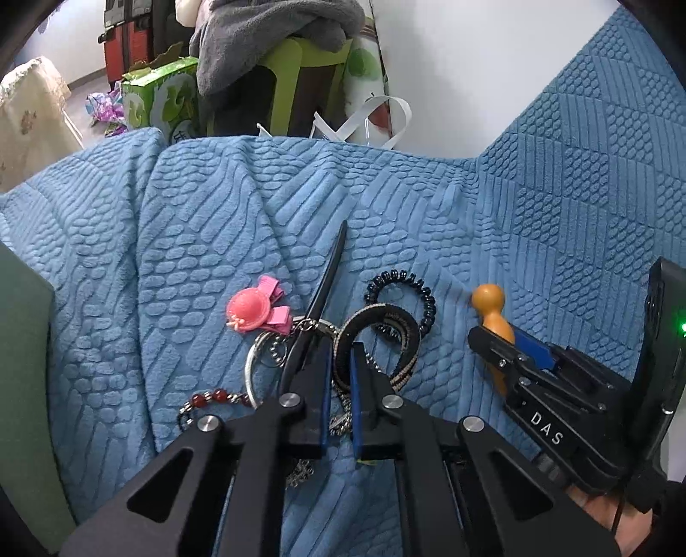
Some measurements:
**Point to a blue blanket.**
(493, 223)

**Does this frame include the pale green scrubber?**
no

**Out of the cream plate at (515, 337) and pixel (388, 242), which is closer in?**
I can't tell, because I don't see any cream plate.

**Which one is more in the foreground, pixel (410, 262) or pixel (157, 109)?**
pixel (410, 262)

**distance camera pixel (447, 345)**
approximately 175 mm

